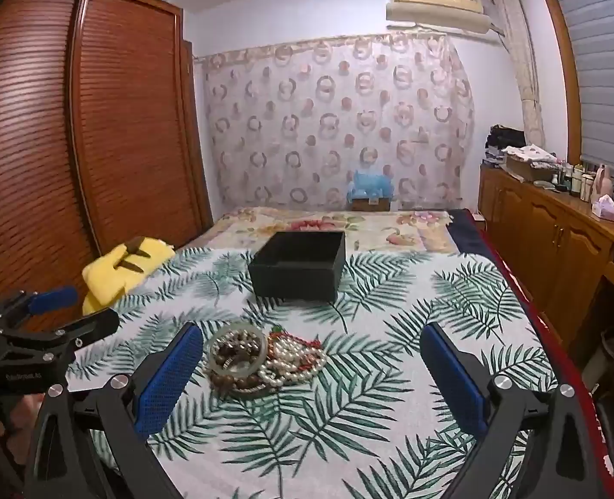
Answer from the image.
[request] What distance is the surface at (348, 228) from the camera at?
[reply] roughly 1351 mm
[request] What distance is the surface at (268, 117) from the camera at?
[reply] roughly 2057 mm
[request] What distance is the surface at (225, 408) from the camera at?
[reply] roughly 227 mm
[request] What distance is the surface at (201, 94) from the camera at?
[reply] roughly 2043 mm
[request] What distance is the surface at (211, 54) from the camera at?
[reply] roughly 1864 mm
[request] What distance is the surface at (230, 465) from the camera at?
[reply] roughly 167 mm
